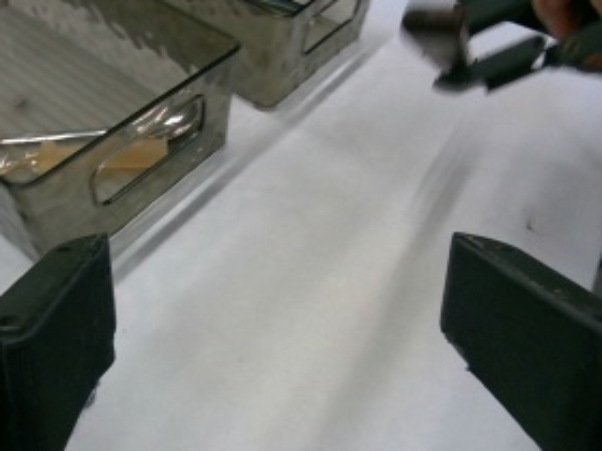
does pixel (491, 136) sit further than 200 millimetres away from the lens
[A] No
[B] Yes
B
does pixel (188, 213) sit further than 100 millimetres away from the lens
[A] No
[B] Yes
B
does pixel (426, 424) sit further than 520 millimetres away from the lens
[A] Yes
[B] No
B
does pixel (280, 33) sit further than 120 millimetres away from the lens
[A] Yes
[B] No
A
does pixel (293, 86) sit further than 700 millimetres away from the lens
[A] Yes
[B] No
B
does pixel (314, 351) sit further than 200 millimetres away from the lens
[A] Yes
[B] No
A
Find out if pixel (16, 99) is farther than 180 millimetres from the camera
[A] Yes
[B] No
A
